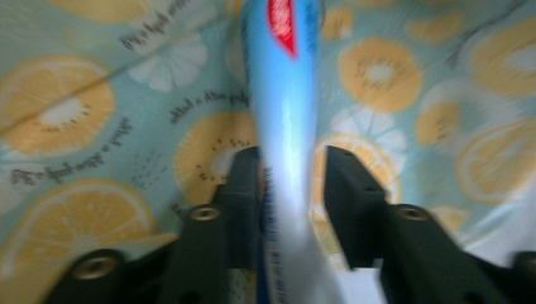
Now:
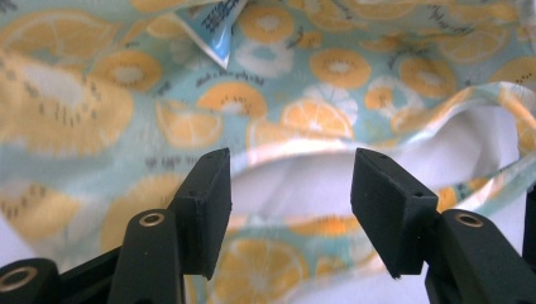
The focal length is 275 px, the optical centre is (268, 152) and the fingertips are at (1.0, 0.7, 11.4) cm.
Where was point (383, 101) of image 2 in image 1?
[443, 128]
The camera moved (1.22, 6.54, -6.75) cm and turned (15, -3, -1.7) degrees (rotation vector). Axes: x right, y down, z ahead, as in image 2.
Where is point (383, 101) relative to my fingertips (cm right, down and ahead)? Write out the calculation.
Match in image 1: (443, 128)
Lens distortion: small
Without the rotation = (443, 128) rotated by (-15, 3, 1.7) degrees = (466, 207)
Disparity in y = 207 − 101 = 106 px
Pixels from centre = 207 − 152 = 55 px
Depth = (focal length × move down − pixels from centre × move ahead) / disparity = (275 × 6.54 − 55 × (-6.75)) / 106 = (1798.5 − (-371.25)) / 106 = 2169.75 / 106 = 20.5 cm
Right of the camera = (x − centre x) × depth / focal length = (383 − 268) × 20.5 / 275 = 8.6 cm
Down from the camera = (y − centre y) × depth / focal length = (101 − 152) × 20.5 / 275 = -3.8 cm
From the fingertips = (right, down, depth) − fingertips = (8.6, -3.8, 20.5) − (1.0, 0.7, 11.4) = (7.6, -4.5, 9.1) cm
Is that point where the fingertips would close? no
